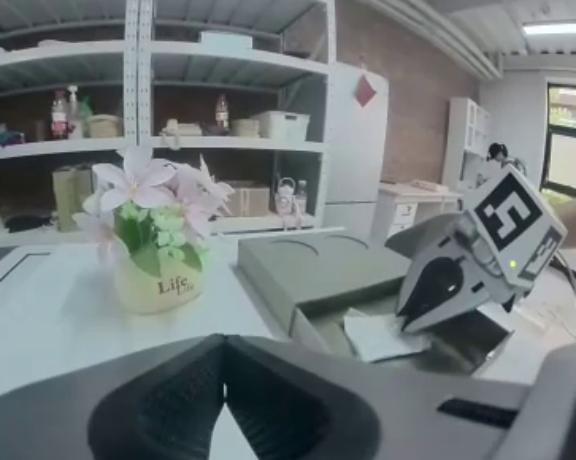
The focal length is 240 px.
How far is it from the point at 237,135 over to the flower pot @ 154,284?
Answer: 1.035 meters
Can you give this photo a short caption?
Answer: A robot gripper reaches into a box on a white table, with a potted flower and storage shelves nearby.
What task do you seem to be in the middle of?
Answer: It looks like a gripper is putting a small white item into a box or taking it out.
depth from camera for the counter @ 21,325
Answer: 0.160 meters
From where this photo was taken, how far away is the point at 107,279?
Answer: 0.291 meters
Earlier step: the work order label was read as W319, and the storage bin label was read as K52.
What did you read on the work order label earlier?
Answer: The work order label read W319.
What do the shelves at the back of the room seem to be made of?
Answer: They seem to be made of metal, painted a pale grey or white.
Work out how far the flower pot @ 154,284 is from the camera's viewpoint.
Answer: 0.243 meters
